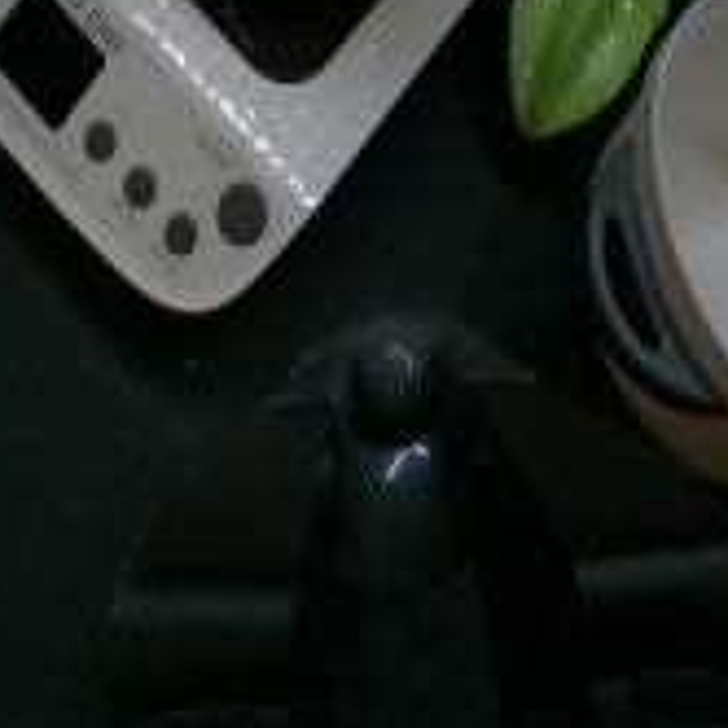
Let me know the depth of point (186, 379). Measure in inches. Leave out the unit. 7.1
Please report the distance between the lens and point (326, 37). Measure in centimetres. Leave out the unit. 17.8
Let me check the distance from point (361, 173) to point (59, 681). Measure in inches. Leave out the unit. 5.0
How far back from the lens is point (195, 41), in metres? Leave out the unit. 0.170
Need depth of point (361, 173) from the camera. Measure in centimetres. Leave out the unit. 20.7
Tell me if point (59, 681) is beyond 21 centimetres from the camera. no
